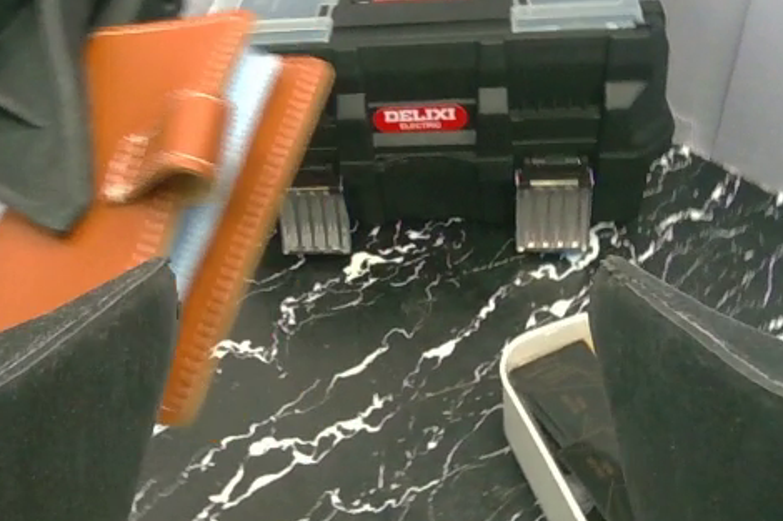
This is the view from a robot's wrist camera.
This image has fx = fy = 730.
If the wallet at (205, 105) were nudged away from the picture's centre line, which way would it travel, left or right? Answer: left
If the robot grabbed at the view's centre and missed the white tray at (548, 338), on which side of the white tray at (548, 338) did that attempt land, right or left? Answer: left
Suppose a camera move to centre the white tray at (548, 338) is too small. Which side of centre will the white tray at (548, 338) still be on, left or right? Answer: right
